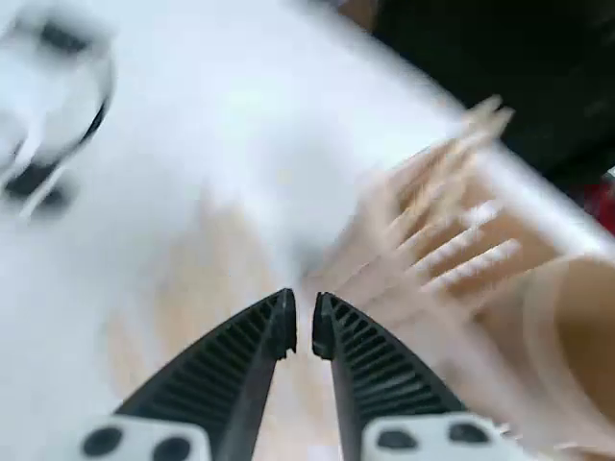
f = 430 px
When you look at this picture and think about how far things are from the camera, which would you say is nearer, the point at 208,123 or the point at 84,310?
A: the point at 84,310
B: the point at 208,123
A
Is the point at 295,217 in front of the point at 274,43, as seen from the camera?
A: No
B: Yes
B
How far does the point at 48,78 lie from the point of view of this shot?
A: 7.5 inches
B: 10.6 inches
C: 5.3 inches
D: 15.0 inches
D
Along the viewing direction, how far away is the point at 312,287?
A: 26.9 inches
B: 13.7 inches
B
